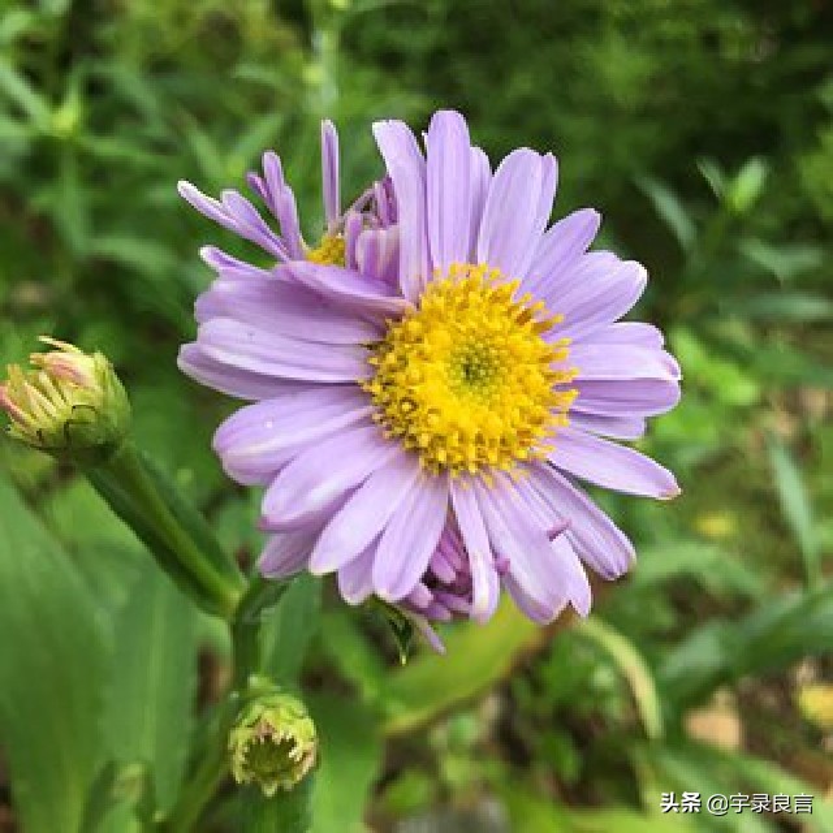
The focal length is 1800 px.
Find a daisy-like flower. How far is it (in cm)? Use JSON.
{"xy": [447, 393], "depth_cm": 13.3}
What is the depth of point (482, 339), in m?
0.135
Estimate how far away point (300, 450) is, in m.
0.124
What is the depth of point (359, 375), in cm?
13.1
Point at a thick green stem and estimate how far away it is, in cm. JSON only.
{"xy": [171, 531], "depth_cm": 13.7}
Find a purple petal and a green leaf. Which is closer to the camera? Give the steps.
Purple petal: at (284, 311), depth ≈ 12.7 cm
Green leaf: at (154, 682), depth ≈ 17.9 cm
Depths: 12.7 < 17.9
Closer: purple petal
